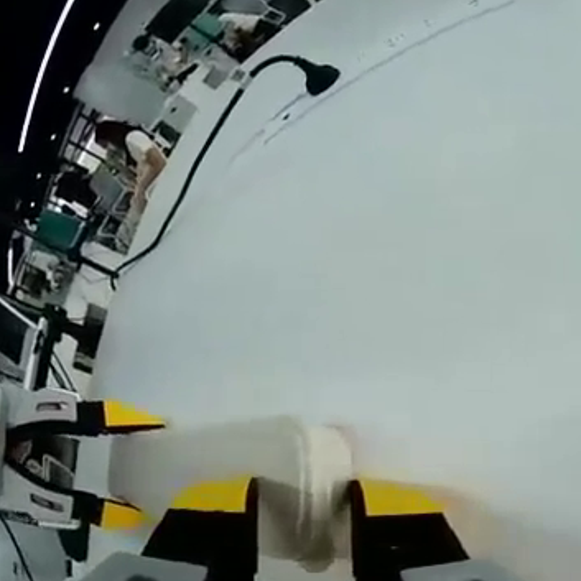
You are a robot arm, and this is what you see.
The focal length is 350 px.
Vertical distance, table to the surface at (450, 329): 0.0 inches
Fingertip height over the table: 0.6 inches
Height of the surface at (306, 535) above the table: 1.2 inches
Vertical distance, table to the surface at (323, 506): 1.2 inches
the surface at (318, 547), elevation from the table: 1.0 inches
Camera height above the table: 4.9 inches
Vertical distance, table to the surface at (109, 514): 1.9 inches
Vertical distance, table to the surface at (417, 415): 0.0 inches
